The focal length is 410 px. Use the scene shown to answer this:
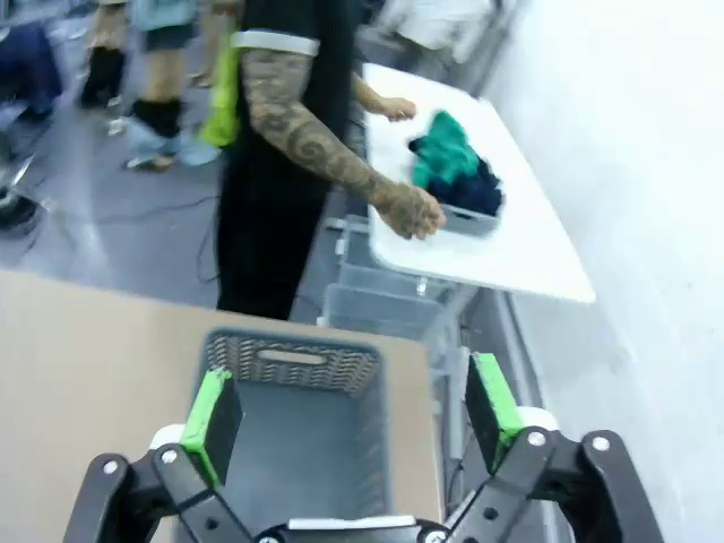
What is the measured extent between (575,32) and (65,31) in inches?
182.51

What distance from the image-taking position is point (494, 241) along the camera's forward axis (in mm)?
949

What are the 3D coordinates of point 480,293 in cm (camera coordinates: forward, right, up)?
(214.6, 63.2, -6.9)

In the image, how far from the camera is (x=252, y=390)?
0.55m

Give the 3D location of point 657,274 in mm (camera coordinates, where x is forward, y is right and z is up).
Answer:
(1178, 1029, 22)

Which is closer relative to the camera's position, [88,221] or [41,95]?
[88,221]

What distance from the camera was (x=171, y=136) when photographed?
202.8cm

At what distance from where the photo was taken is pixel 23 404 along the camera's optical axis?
0.42 m

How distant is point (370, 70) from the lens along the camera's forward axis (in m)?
1.49

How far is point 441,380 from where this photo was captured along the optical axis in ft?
5.65

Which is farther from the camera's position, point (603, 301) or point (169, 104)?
point (169, 104)

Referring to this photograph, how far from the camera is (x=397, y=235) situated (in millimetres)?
860

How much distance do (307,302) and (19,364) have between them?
140.6 centimetres

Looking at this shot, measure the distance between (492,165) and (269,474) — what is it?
3.564 ft

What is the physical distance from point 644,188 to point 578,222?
41.2 cm

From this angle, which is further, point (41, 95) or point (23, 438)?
point (41, 95)

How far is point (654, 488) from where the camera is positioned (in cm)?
97.5
